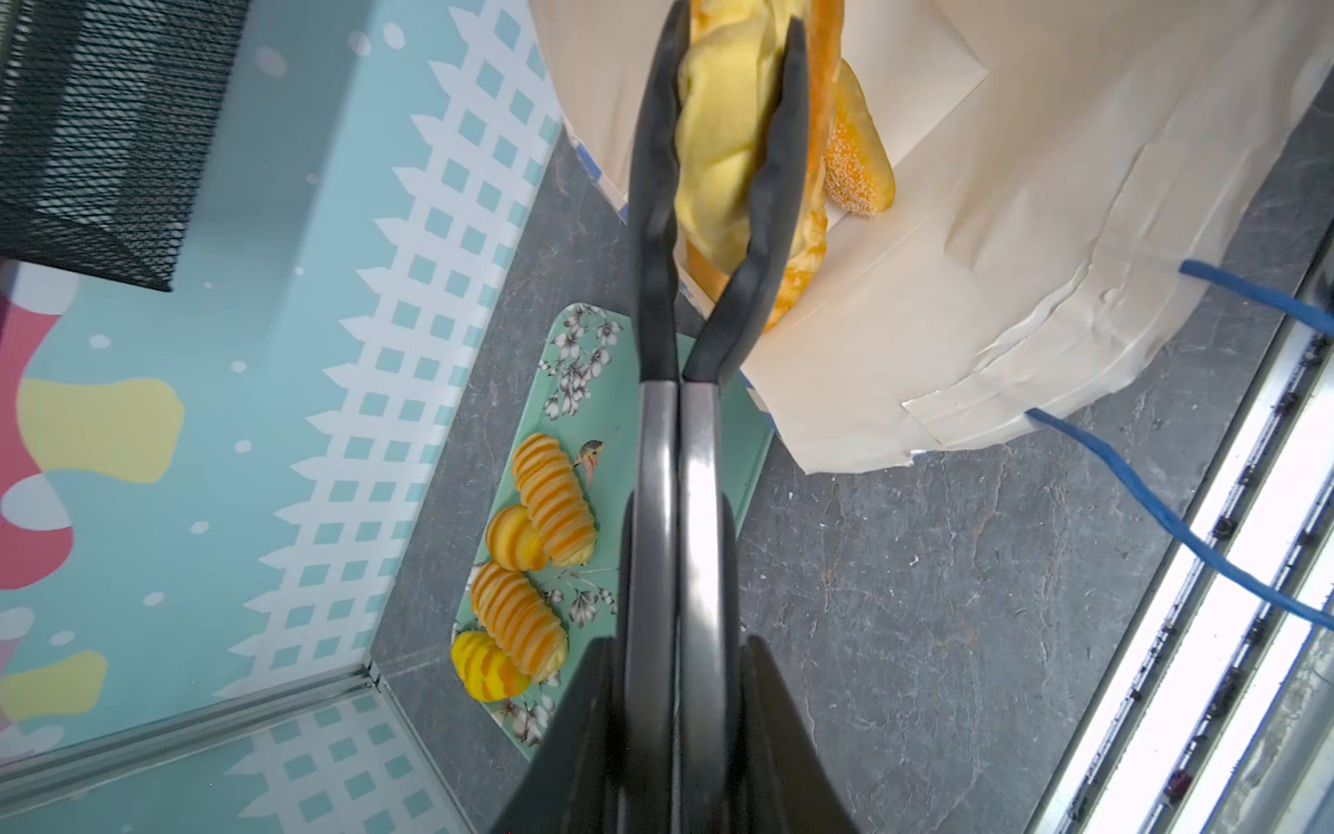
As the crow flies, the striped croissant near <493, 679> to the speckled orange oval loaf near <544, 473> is 217 mm.
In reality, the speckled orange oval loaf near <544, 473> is 61 mm wide.
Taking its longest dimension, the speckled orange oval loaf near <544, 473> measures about 145 mm.
